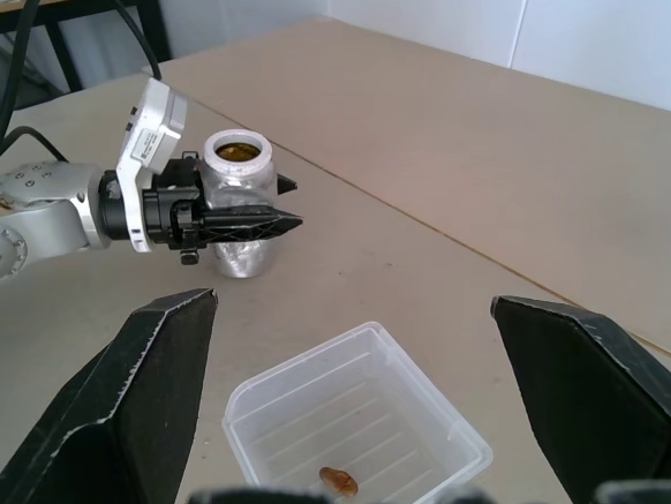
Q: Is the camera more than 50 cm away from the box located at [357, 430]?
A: No
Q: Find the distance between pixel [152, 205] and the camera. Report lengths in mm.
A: 291 mm
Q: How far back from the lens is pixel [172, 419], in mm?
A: 74 mm
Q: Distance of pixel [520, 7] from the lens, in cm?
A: 65.3 cm
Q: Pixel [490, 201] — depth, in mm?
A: 441 mm
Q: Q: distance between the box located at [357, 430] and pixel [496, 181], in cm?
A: 30.5 cm
